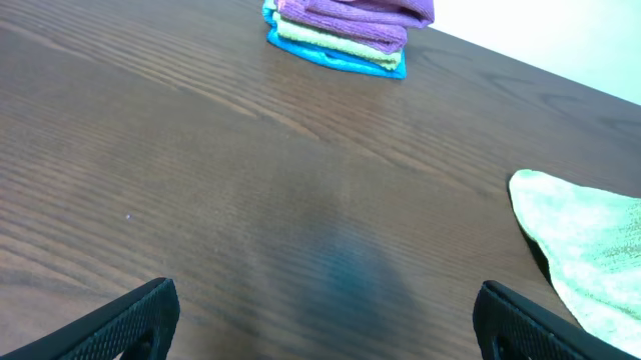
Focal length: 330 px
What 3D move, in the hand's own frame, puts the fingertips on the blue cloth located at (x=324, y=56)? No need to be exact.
0 in right, 1 in up and 13 in forward.

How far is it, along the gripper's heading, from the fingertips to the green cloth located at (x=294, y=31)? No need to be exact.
13 in ahead.

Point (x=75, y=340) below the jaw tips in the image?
Yes.

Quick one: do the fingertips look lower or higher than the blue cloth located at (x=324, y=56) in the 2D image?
In the 2D image, the fingertips appear lower than the blue cloth located at (x=324, y=56).

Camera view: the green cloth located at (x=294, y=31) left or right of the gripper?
Going by the photo, left.

